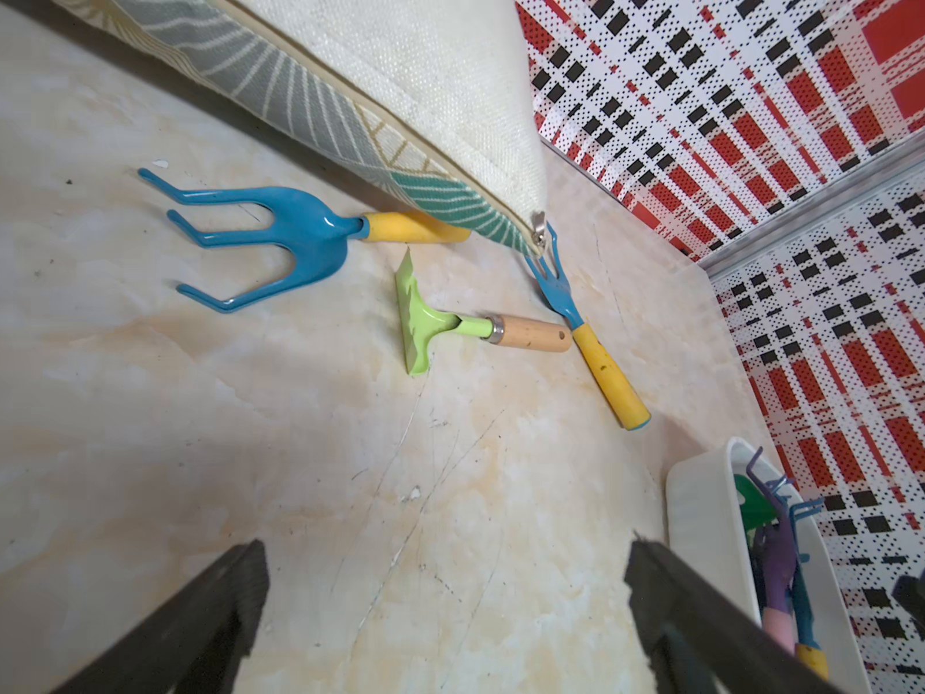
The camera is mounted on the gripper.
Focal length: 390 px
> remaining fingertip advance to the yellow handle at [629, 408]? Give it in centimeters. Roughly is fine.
23 centimeters
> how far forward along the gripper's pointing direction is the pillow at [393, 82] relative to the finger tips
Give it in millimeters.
147 millimeters
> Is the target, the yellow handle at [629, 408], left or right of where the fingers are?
right
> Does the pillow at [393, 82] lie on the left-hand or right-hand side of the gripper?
left
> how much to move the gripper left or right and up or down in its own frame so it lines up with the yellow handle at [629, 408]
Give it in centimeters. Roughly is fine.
17 centimeters right, 12 centimeters down
